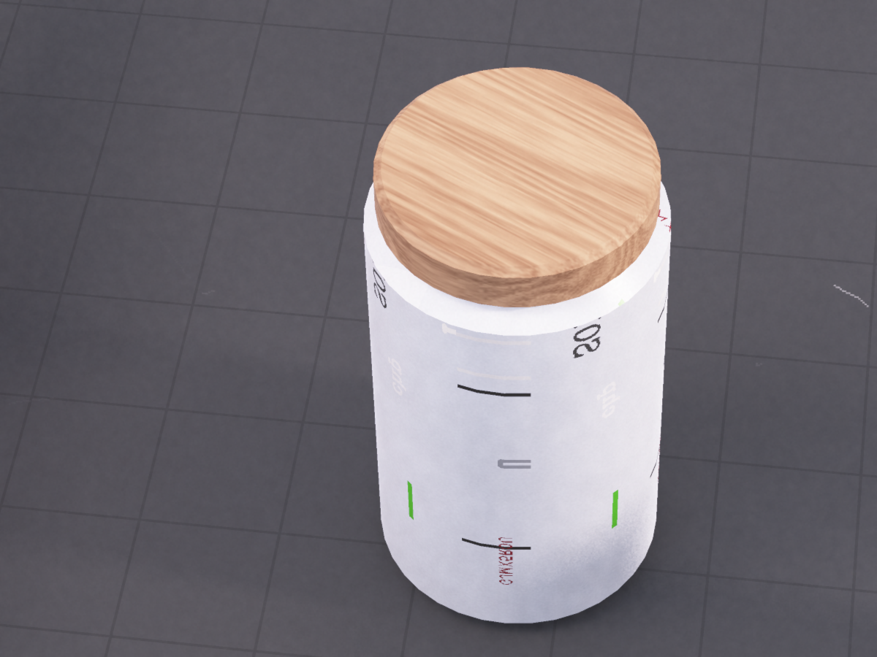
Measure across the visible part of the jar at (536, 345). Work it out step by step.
True size ≈ 7.7 cm
Edge pixels: (370, 345), (664, 345)
Size in the image = 664 - 370 = 294 px
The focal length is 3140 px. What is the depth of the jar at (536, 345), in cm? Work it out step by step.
Distance from the camera = focal length × true size / size in the image = 3140 × 7.7 / 294 = 82.2 cm
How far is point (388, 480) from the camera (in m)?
0.856
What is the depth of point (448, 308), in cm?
77.6
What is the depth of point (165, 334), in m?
0.946
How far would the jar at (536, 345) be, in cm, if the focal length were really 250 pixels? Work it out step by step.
Distance from the camera = focal length × true size / size in the image = 250 × 7.7 / 294 = 6.5 cm
